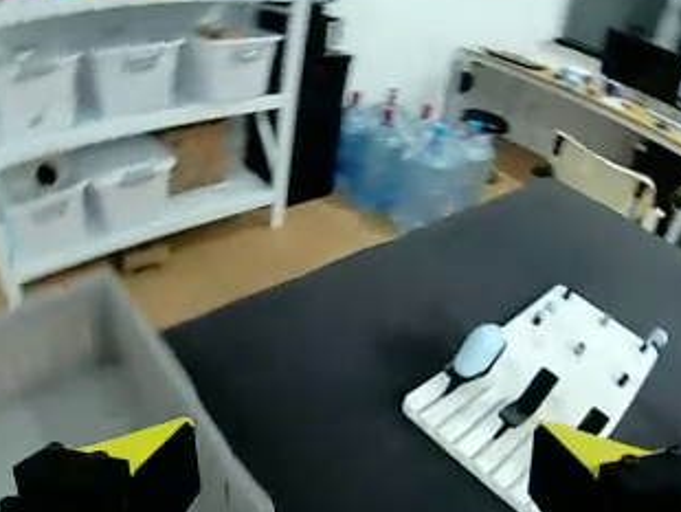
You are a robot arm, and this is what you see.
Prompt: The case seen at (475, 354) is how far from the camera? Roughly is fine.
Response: Roughly 37cm

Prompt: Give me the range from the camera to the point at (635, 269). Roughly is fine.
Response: Roughly 62cm

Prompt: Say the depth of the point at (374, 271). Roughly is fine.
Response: Roughly 53cm

